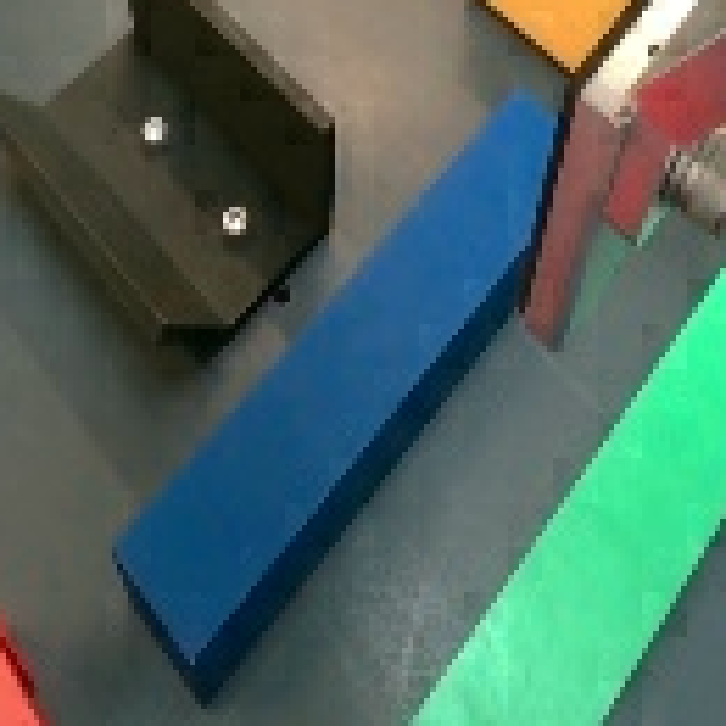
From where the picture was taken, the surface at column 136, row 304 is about 0.292 m away.
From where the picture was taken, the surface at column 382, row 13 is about 0.401 m away.
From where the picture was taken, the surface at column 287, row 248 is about 0.341 m away.
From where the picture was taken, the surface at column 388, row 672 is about 0.285 m away.
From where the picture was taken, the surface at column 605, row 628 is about 0.257 m away.
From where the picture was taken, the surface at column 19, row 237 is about 0.343 m away.
